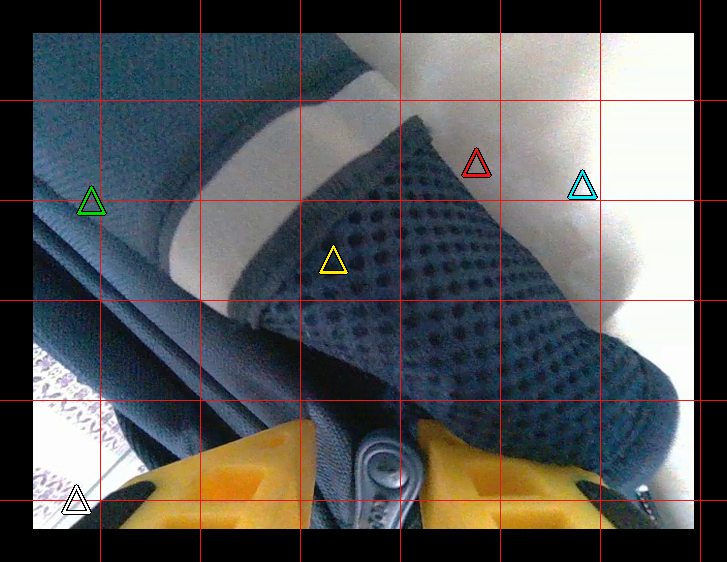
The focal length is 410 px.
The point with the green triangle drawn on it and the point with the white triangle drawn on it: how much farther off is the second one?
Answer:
66.5 centimeters
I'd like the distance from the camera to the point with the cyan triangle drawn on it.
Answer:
8.1 centimeters
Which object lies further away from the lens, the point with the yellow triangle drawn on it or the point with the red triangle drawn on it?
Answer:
The point with the red triangle drawn on it
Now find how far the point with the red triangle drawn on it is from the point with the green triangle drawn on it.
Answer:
7.8 centimeters
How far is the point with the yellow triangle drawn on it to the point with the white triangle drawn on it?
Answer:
94.0 centimeters
